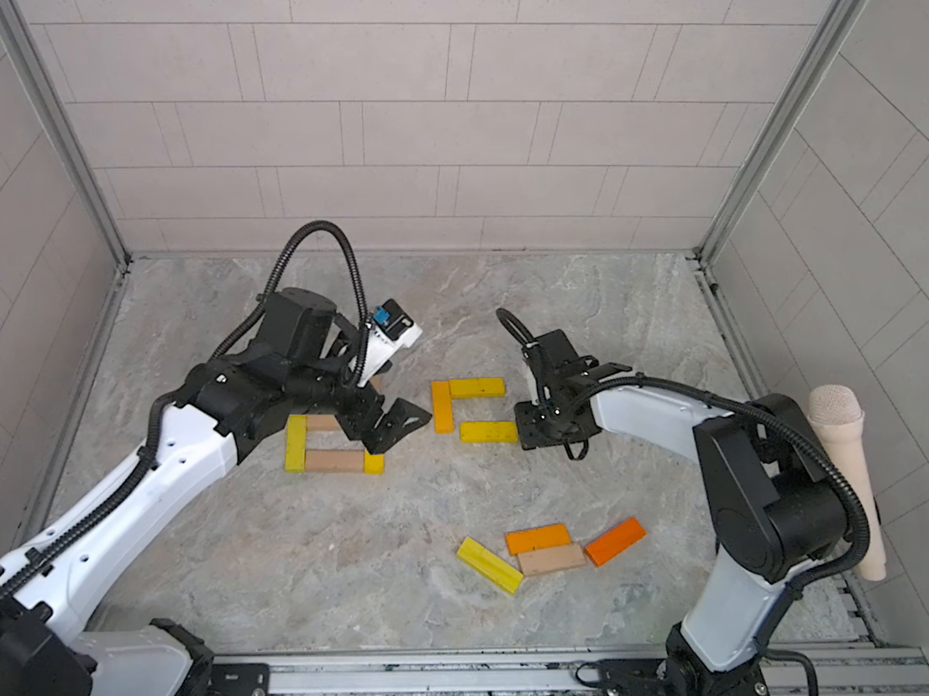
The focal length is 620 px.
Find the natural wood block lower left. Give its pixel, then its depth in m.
(319, 460), 0.943 m
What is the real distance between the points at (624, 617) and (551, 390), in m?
0.322
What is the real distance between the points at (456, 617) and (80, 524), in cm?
54.4
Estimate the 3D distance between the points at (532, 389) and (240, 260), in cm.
60.9
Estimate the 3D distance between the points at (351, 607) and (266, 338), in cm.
44.5
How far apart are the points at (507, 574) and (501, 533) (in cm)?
6.7
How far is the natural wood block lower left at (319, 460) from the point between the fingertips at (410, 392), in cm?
27.7
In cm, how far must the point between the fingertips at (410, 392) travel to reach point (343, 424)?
10.5
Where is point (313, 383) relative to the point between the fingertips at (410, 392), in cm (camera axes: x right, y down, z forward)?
-10.1, -2.6, -11.6
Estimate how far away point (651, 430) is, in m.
0.627
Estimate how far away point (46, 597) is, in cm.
40.2
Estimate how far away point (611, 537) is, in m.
0.895
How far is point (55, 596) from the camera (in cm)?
40.2
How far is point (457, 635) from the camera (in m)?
0.796
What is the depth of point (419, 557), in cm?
85.6
